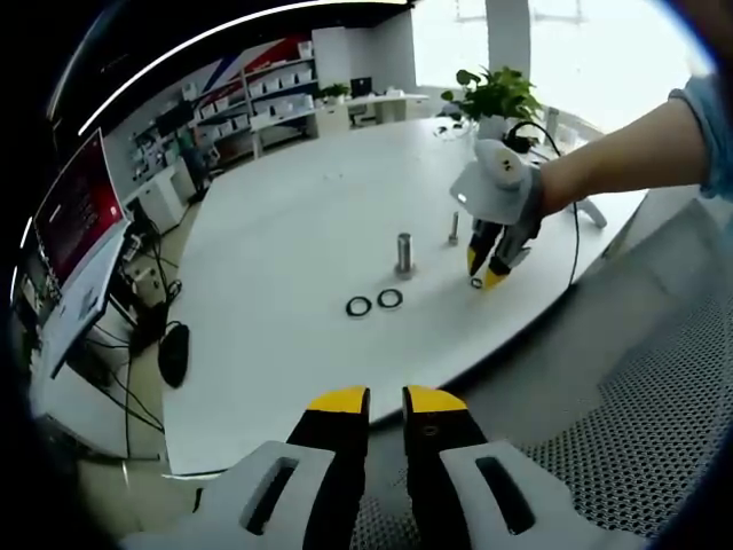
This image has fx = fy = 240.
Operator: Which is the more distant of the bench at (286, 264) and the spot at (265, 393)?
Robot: the bench at (286, 264)
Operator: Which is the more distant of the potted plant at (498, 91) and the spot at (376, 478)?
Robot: the potted plant at (498, 91)
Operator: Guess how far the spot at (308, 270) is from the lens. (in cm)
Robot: 38.2cm
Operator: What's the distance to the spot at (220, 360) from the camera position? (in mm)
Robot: 278mm
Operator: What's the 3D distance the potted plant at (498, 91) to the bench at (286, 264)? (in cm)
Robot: 95.5cm
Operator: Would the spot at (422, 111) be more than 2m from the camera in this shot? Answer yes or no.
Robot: yes
